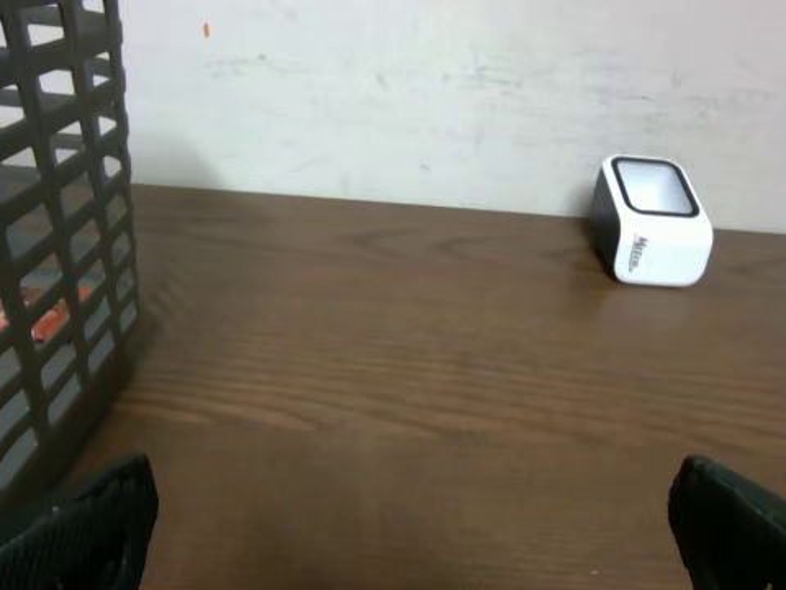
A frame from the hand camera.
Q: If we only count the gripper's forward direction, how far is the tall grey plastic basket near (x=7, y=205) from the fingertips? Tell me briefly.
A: 11.4 cm more.
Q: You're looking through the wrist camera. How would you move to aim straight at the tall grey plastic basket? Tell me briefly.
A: 14.5 cm left and 1.8 cm up, roughly.
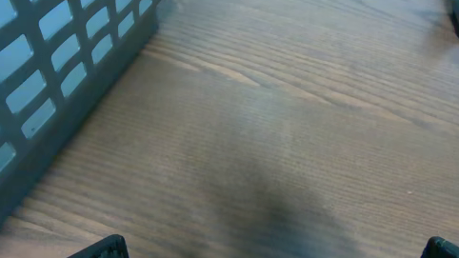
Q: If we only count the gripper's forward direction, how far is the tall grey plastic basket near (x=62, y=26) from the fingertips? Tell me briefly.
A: 11.2 cm more.
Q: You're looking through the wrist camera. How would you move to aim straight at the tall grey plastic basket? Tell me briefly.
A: 11.7 cm left and 5.6 cm up, roughly.
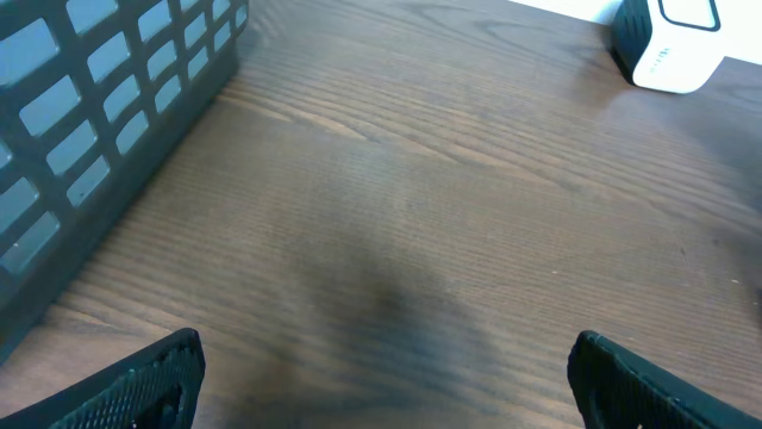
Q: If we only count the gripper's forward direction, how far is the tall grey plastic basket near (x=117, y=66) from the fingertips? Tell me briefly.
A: 11.2 cm more.
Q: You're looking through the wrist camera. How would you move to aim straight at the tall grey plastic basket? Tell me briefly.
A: 11.9 cm left and 5.7 cm up, roughly.
